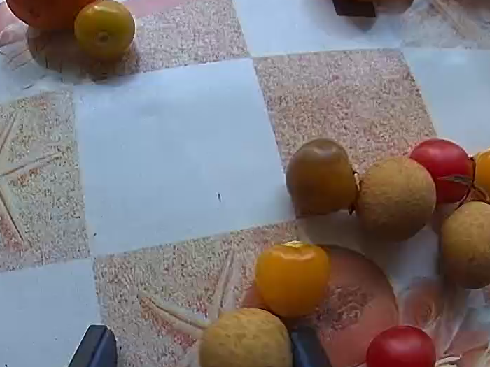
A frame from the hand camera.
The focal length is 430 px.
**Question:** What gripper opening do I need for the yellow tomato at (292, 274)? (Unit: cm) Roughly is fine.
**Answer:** The yellow tomato at (292, 274): about 2 cm.

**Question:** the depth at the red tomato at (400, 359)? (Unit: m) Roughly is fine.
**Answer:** Looks like 0.11 m.

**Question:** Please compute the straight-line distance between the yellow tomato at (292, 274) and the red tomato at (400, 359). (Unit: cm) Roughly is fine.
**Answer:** The distance is about 4 cm.

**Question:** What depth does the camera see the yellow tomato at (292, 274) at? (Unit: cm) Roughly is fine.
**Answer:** 12 cm or so.

